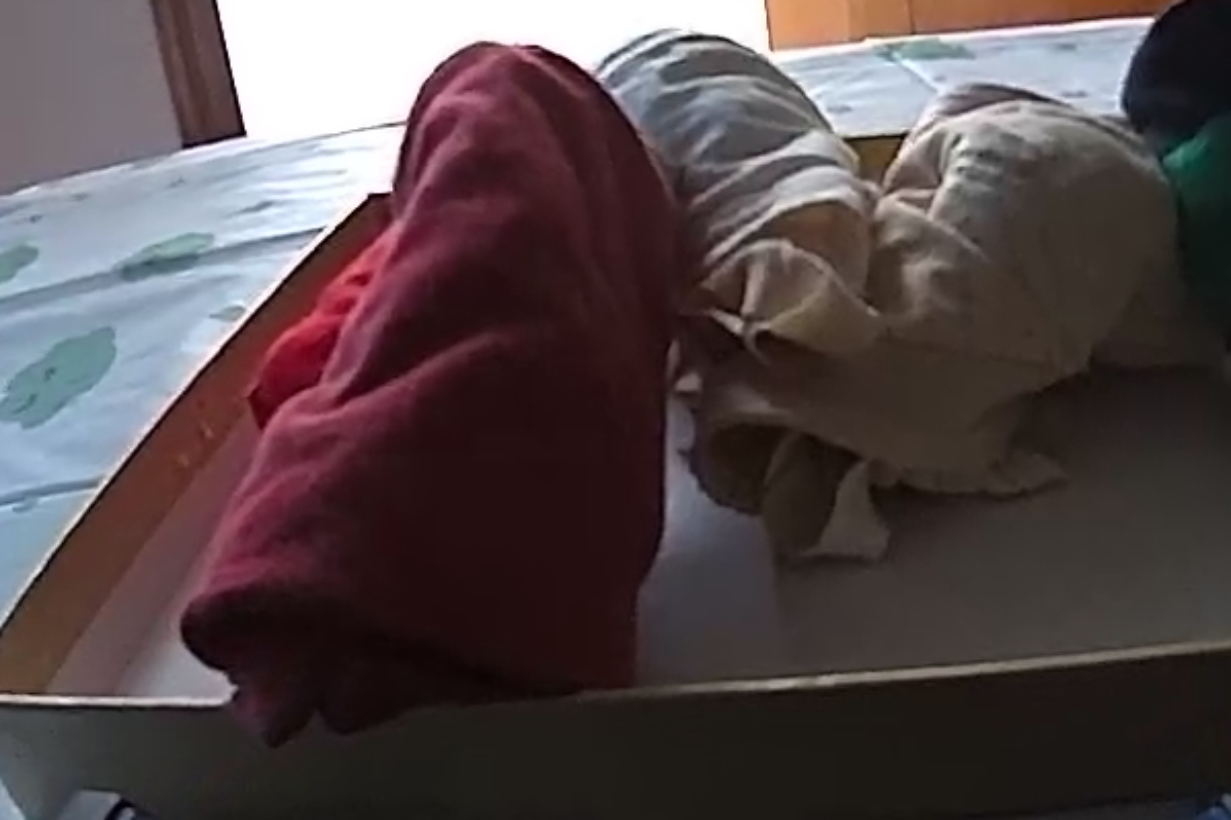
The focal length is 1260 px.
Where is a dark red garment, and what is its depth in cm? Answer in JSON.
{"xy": [446, 518], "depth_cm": 16.1}
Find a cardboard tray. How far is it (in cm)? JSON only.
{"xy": [1221, 648], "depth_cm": 15.2}
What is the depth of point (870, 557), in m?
0.23
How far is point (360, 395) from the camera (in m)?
0.17
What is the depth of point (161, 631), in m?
0.23
